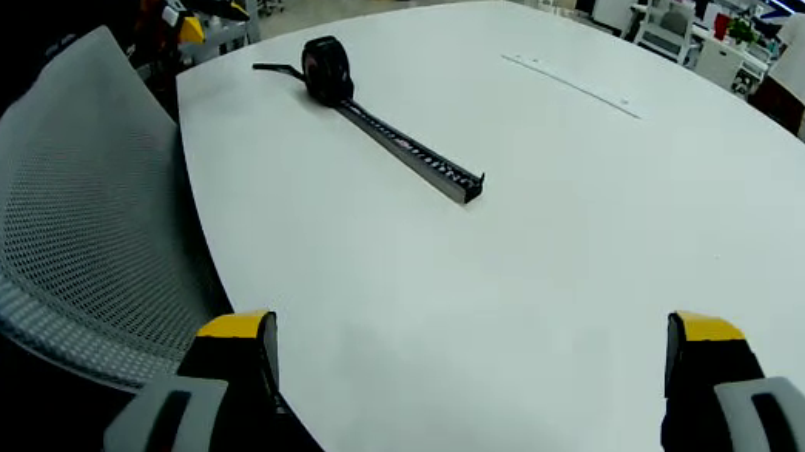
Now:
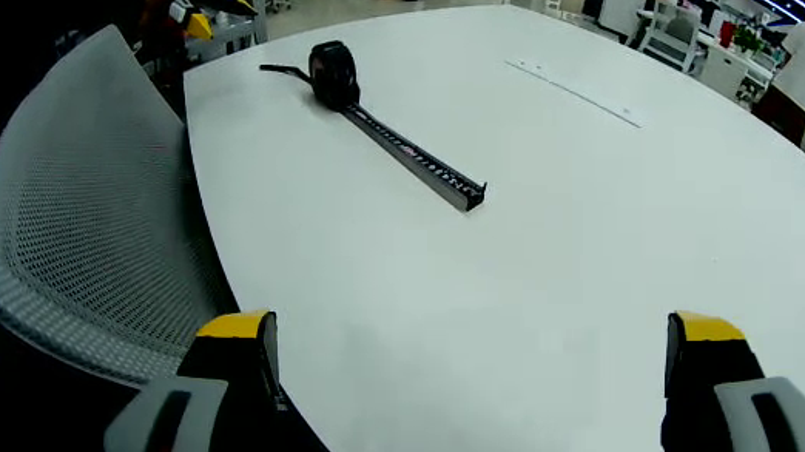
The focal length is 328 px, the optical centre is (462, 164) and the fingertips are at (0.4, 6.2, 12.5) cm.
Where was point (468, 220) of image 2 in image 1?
[466, 213]
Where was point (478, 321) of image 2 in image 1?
[480, 318]
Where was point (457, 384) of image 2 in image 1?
[459, 384]
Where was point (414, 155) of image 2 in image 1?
[409, 148]
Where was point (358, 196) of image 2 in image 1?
[354, 192]
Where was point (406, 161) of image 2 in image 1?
[401, 155]
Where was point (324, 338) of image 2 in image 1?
[323, 338]
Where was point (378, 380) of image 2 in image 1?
[379, 380]
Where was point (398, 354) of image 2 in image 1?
[399, 353]
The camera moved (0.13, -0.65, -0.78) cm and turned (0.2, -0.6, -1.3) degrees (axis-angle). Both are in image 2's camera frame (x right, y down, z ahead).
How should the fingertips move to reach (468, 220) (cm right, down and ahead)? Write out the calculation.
In image 1: (466, 213)
Lens distortion: small
Without the rotation = (466, 213) rotated by (-0.2, 0.6, 1.3) degrees = (468, 214)
Parallax in y = 214 - 220 = -6 px, too small to triangulate
Estimated depth ≈ 31.0 cm
Right of the camera = (x - centre x) * depth / focal length = (468 - 462) * 31.0 / 328 = 0.6 cm
Down from the camera = (y - centre y) * depth / focal length = (220 - 164) * 31.0 / 328 = 5.3 cm
From the fingertips = (right, down, depth) - fingertips = (0.6, 5.3, 31.0) - (0.4, 6.2, 12.5) = (0.2, -0.9, 18.5) cm
Between the fingers? no
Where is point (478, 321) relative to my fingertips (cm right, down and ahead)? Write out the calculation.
In image 1: (480, 318)
Lens distortion: small
Without the rotation = (480, 318) rotated by (-0.2, 0.6, 1.3) degrees = (480, 320)
Parallax in x = 480 - 478 = 2 px, too small to triangulate
Estimated depth ≈ 22.9 cm
Right of the camera ≈ 1.3 cm
Down from the camera ≈ 11.9 cm
From the fingertips = (right, down, depth) - fingertips = (1.3, 11.9, 22.9) - (0.4, 6.2, 12.5) = (0.9, 5.7, 10.4) cm
Between the fingers? no
